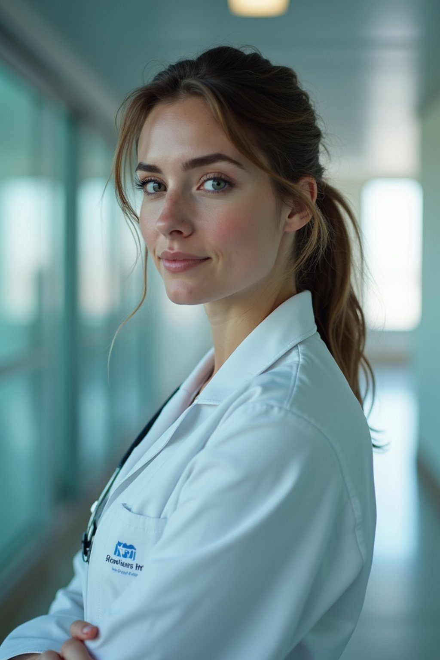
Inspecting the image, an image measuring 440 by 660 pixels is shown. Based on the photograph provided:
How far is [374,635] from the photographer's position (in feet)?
9.24

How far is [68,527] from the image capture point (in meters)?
3.99

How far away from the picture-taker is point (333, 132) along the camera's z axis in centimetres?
649

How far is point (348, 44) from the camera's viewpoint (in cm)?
360

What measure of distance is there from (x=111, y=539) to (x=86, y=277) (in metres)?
3.82

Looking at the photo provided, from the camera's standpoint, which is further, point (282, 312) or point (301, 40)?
point (301, 40)

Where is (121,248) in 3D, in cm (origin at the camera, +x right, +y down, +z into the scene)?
(-95, -79, 599)

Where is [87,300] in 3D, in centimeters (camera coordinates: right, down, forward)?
(-101, -23, 472)

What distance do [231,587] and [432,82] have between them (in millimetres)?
4528

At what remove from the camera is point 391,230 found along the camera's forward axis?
1134 centimetres

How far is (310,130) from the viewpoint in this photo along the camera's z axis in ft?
4.27

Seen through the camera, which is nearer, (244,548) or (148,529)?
(244,548)

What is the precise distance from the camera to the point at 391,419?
22.4 ft

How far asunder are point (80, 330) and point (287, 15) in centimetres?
253

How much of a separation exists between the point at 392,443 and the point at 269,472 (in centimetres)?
534

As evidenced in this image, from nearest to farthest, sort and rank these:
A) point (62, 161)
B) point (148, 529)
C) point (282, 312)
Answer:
point (148, 529)
point (282, 312)
point (62, 161)

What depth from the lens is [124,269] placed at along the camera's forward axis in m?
6.14

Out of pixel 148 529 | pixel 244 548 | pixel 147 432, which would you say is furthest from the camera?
pixel 147 432

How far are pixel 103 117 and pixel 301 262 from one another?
4.19 meters

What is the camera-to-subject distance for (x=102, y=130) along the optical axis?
5.11 m

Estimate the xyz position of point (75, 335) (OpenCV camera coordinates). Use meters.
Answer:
(-1.03, 0.04, 4.42)

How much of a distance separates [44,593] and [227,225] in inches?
106

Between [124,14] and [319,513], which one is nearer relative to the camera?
[319,513]
